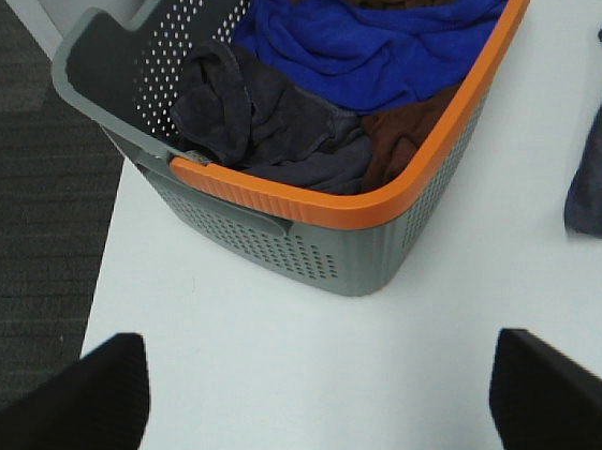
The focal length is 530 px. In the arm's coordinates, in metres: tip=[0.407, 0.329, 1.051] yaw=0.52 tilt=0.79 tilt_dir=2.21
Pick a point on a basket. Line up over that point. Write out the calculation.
Basket: at (343, 244)
Spot straight below the gripper: (357, 438)
Gap right in the picture: about -0.003 m
Gap up in the picture: about 0.110 m
Picture right, in the arm's axes = (cos(yaw), sin(yaw)) = (cos(0.52), sin(0.52)) = (0.868, 0.497)
Picture up, in the arm's axes = (-sin(yaw), cos(yaw)) = (-0.497, 0.868)
Move = gap right * picture right + gap up * picture up = -0.003 * (0.868, 0.497) + 0.110 * (-0.497, 0.868) = (-0.057, 0.094) m
New position = tip + move = (0.407, 0.329) + (-0.057, 0.094) = (0.350, 0.423) m
Distance to move = sqrt((-0.057)^2 + 0.094^2) = 0.110 m
Lined up already (within 0.02 m)? 0.110 >= 0.02, so no
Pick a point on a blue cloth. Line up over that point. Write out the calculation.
Blue cloth: at (371, 60)
Spot straight below the gripper: (357, 438)
Gap right in the picture: about 0.023 m
Gap up in the picture: about 0.340 m
Picture right, in the arm's axes = (cos(yaw), sin(yaw)) = (cos(0.52), sin(0.52)) = (0.868, 0.497)
Picture up, in the arm's axes = (-sin(yaw), cos(yaw)) = (-0.497, 0.868)
Move = gap right * picture right + gap up * picture up = 0.023 * (0.868, 0.497) + 0.340 * (-0.497, 0.868) = (-0.149, 0.307) m
New position = tip + move = (0.407, 0.329) + (-0.149, 0.307) = (0.258, 0.636) m
Distance to move = sqrt((-0.149)^2 + 0.307^2) = 0.341 m
Lined up already (within 0.02 m)? 0.341 >= 0.02, so no
